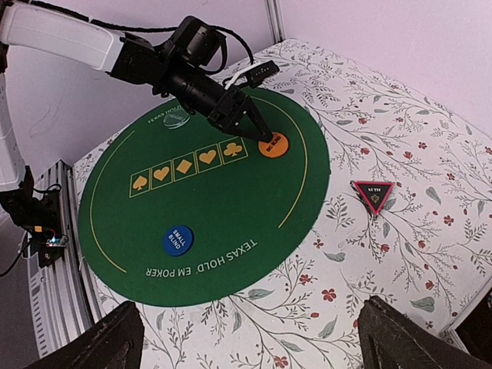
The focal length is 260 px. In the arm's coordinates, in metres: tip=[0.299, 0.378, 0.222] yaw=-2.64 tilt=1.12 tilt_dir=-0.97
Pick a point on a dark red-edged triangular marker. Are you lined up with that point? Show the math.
Dark red-edged triangular marker: at (372, 194)
Going straight down, the gripper lands at: (290, 343)
Gap right in the image ≈ 0.132 m
Gap up in the image ≈ 0.174 m
Image right, in the arm's axes = (cos(yaw), sin(yaw)) = (cos(-2.64), sin(-2.64)) = (-0.877, -0.481)
Image up, in the arm's axes = (-sin(yaw), cos(yaw)) = (0.481, -0.877)
Move = gap right · image right + gap up · image up = 0.132 · (-0.877, -0.481) + 0.174 · (0.481, -0.877) = (-0.032, -0.216) m
Target = tip + move = (0.299, 0.378) + (-0.032, -0.216) = (0.267, 0.162) m
Distance to move = √((-0.032)² + (-0.216)²) = 0.218 m
Lined up (within 0.02 m)? 0.218 ≥ 0.02, so no
